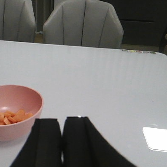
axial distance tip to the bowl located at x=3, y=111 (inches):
11
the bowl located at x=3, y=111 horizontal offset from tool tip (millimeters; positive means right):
-111
